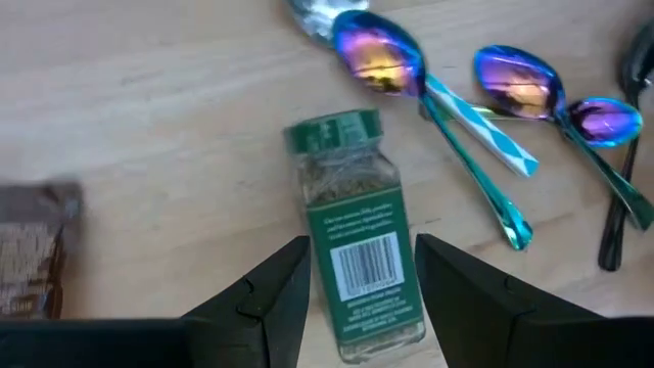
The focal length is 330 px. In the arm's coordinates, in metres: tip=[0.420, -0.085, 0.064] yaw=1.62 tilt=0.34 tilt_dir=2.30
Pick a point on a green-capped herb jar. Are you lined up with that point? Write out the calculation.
Green-capped herb jar: pixel (357, 235)
Spot straight below the gripper: (337, 225)
Error right in the image ≈ 0.008 m
Error up in the image ≈ -0.005 m
Image right, in the arm's axes = (cos(yaw), sin(yaw)) = (cos(1.62), sin(1.62)) = (-0.049, 0.999)
Image up, in the arm's axes = (-sin(yaw), cos(yaw)) = (-0.999, -0.049)
Move = error right · image right + error up · image up = 0.008 · (-0.049, 0.999) + (-0.005) · (-0.999, -0.049) = (0.005, 0.008) m
Target = tip + move = (0.420, -0.085) + (0.005, 0.008) = (0.425, -0.077) m
Length of the move = √(0.005² + 0.008²) = 0.009 m
Lined up (within 0.02 m)? 0.009 < 0.02, so yes
